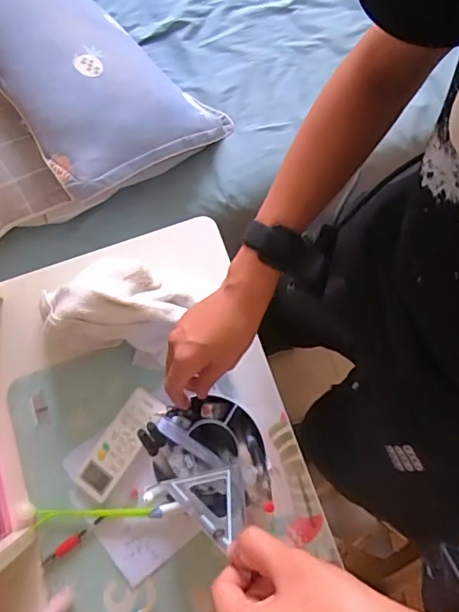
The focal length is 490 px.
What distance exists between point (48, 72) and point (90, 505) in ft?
2.227

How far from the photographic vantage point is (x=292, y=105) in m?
1.026

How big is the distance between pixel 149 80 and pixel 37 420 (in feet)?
2.195

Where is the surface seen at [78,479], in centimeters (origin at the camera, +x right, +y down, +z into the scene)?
(-18.7, 20.8, 62.6)

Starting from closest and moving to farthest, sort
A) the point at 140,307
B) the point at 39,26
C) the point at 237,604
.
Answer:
the point at 237,604, the point at 140,307, the point at 39,26

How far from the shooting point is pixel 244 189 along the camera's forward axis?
989mm

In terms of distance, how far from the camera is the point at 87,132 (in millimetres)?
786

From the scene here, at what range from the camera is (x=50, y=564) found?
61.4cm

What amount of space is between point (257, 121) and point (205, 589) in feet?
2.714

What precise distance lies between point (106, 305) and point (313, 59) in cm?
81.2

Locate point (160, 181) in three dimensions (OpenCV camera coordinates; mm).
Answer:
(-136, -247, 938)

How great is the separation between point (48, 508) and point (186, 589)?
0.611 ft

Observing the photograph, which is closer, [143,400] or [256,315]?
[256,315]

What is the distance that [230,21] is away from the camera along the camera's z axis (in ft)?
3.550

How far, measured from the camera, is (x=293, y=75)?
104.3 centimetres

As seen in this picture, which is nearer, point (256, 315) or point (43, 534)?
point (256, 315)

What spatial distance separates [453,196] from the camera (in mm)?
286

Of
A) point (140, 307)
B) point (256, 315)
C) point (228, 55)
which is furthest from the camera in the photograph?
point (228, 55)

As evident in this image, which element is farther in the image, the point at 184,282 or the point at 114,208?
the point at 114,208

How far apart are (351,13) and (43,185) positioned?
0.821 metres

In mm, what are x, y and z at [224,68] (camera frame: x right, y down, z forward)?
(-11, -533, 1044)

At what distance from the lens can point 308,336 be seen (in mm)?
901

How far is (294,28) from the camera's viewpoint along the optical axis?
1.086 meters
